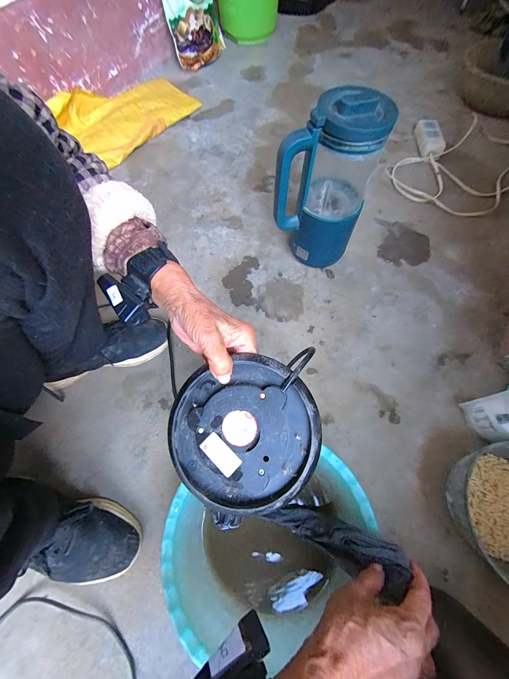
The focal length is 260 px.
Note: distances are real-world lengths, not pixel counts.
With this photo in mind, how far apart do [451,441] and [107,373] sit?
0.65 m

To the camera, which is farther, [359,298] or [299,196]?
[359,298]

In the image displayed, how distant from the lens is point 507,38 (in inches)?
28.68

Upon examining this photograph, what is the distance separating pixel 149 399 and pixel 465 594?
0.56m

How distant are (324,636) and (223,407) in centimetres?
21.2

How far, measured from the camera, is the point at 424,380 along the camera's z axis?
482 millimetres

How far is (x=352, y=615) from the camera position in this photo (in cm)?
23.1

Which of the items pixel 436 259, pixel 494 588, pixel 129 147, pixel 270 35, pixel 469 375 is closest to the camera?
pixel 494 588

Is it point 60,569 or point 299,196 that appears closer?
point 60,569

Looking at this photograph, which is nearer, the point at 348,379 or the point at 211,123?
the point at 348,379

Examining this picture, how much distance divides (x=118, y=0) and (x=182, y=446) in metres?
1.29

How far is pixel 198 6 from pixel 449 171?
3.261ft

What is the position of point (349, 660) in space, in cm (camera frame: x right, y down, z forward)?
(7.8, 26.3, 21.1)

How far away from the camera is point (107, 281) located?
0.30 meters

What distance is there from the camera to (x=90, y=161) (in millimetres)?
288

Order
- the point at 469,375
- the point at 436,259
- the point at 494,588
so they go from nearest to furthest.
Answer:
the point at 494,588
the point at 469,375
the point at 436,259

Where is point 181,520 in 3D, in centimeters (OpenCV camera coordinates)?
(-10.1, 25.1, 35.7)

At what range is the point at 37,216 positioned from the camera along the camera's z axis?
175mm

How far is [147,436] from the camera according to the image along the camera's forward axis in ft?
1.52

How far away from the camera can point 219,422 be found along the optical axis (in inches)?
10.12

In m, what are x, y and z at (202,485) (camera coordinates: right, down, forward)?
(-0.051, 0.145, 0.255)

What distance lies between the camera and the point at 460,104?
0.82 metres

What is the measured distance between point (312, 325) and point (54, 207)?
44.9 cm
